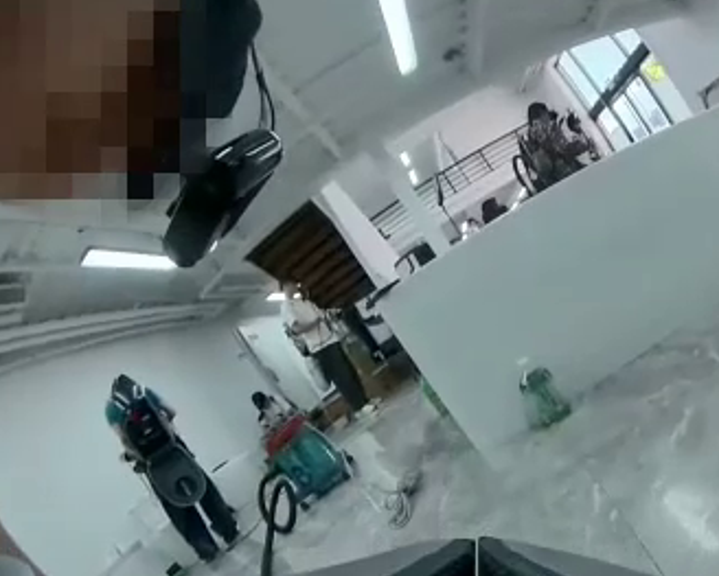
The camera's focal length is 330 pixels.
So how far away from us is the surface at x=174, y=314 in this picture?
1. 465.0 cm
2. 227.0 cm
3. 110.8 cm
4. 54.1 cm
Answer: 1
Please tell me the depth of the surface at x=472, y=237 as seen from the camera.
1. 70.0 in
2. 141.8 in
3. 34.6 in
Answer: 3
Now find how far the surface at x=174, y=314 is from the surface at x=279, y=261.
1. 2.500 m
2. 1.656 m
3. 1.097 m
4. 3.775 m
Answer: 2
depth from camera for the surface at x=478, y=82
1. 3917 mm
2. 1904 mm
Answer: 1
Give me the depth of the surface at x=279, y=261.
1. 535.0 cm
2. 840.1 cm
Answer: 1
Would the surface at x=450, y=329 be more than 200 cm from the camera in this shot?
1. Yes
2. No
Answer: 2
